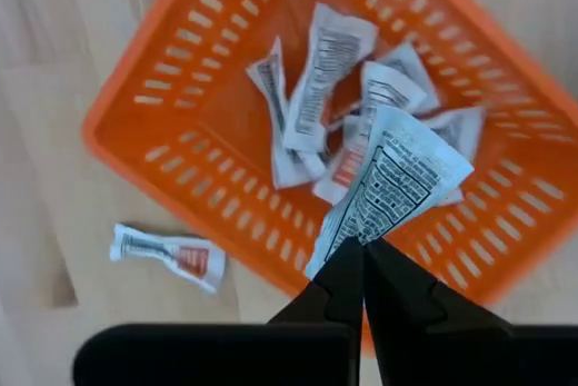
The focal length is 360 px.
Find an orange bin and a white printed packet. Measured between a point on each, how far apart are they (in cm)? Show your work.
Orange bin: at (176, 126), depth ≈ 15.2 cm
White printed packet: at (341, 35), depth ≈ 14.6 cm
Offset across the image ≈ 7.9 cm
Depth offset = 15.2 - 14.6 = 0.6 cm
Total distance = sqrt(offset across the image^2 + depth offset^2) = sqrt(7.9^2 + 0.6^2) = 7.9 cm
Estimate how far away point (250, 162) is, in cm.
17.1
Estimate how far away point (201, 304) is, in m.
0.20
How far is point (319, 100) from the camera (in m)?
0.15
